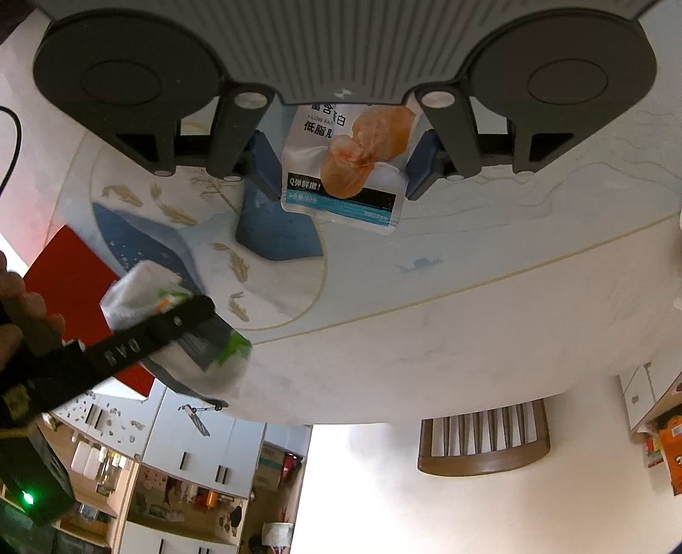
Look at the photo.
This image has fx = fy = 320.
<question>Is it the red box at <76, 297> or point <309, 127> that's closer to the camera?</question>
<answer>point <309, 127></answer>
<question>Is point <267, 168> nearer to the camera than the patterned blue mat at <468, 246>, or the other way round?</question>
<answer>point <267, 168></answer>
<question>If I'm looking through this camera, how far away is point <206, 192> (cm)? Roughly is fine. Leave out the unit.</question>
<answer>22</answer>
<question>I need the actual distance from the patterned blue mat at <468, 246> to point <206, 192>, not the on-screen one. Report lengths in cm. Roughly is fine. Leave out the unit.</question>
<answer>20</answer>
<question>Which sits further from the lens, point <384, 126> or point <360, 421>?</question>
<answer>point <360, 421></answer>
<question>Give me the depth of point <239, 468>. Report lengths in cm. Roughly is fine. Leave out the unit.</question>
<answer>215</answer>
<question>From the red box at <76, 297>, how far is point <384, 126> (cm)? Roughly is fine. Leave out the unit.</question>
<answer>36</answer>
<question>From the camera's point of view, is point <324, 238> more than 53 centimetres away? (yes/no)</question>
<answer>No</answer>
